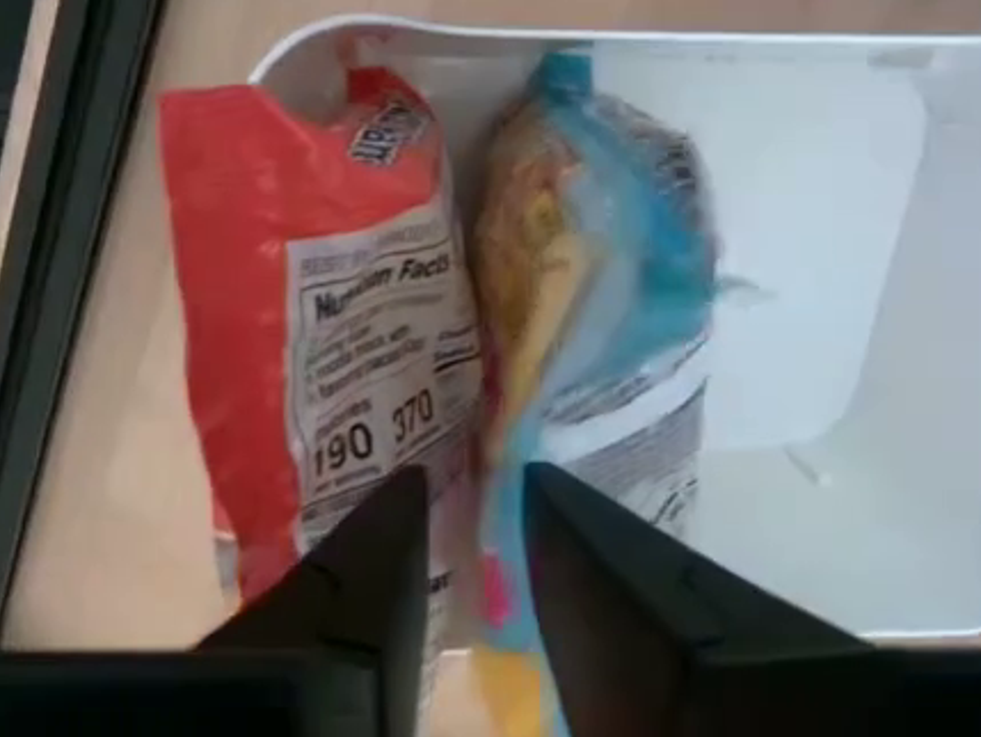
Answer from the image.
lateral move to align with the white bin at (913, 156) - right 14.1 cm
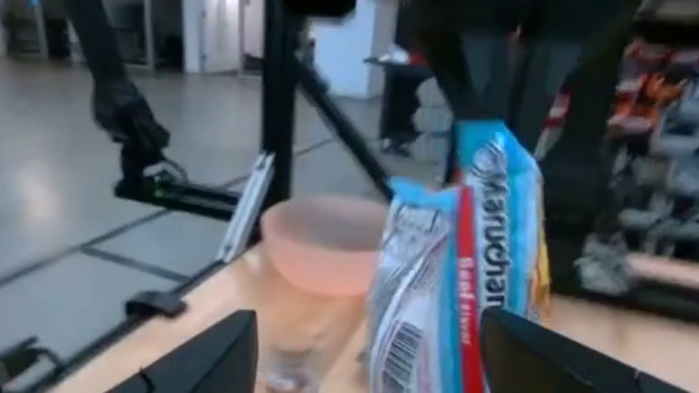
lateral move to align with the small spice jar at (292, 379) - left 2.9 cm
